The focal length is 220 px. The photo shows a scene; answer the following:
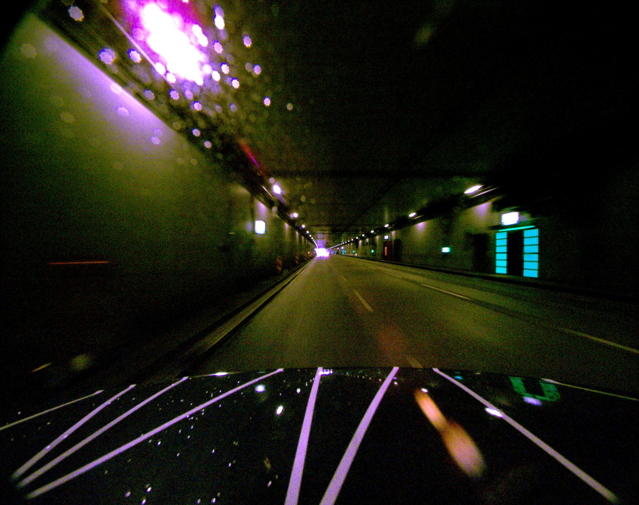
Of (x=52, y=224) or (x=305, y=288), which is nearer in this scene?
(x=52, y=224)

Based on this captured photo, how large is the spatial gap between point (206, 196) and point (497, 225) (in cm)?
1369

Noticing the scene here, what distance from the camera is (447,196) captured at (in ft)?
48.7

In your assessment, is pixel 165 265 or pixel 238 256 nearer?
pixel 165 265

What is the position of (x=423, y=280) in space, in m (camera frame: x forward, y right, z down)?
(11.21, 5.15, 1.30)

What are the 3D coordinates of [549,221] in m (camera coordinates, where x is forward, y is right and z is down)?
(9.11, 9.28, -1.37)

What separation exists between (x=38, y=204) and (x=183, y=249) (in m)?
2.70

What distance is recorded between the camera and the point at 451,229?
52.9 ft

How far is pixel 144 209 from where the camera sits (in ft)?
13.6

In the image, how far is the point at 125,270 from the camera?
147 inches

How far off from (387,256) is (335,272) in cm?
1595

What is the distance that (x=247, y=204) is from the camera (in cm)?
977

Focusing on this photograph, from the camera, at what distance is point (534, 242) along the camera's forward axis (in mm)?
9736

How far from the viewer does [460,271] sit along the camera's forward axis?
13372 mm

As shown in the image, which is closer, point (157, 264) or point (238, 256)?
point (157, 264)

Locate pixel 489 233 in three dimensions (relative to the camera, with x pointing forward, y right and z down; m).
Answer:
(12.40, 9.32, -1.19)

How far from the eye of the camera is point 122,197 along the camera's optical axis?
370cm

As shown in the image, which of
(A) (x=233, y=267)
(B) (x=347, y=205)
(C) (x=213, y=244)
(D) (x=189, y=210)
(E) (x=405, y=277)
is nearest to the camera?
(D) (x=189, y=210)

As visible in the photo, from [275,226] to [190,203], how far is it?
10.1m

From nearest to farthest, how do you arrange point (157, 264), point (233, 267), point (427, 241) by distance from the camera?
point (157, 264)
point (233, 267)
point (427, 241)

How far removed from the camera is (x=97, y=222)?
327 cm

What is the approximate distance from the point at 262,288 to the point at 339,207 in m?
10.5

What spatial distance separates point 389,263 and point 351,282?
1475 centimetres
